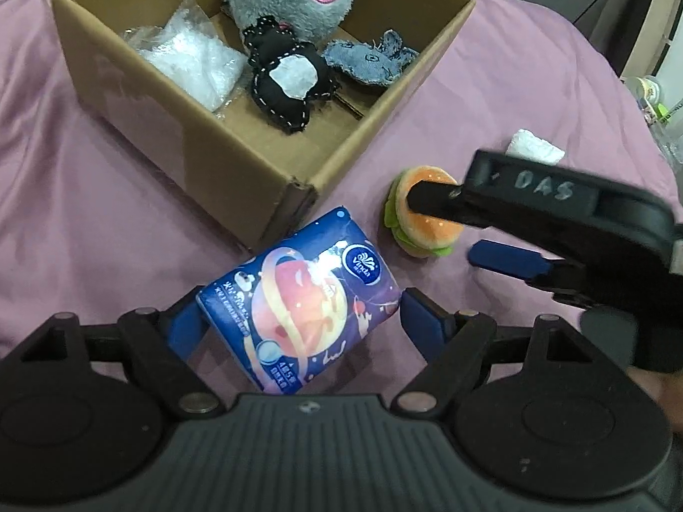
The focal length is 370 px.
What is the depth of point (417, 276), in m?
0.213
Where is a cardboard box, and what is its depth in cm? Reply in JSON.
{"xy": [257, 179], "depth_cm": 12.4}
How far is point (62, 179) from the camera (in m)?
0.176
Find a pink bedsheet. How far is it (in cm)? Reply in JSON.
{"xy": [37, 215], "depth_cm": 16.5}
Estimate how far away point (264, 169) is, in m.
0.117
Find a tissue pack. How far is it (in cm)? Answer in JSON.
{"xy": [291, 310], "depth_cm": 12.3}
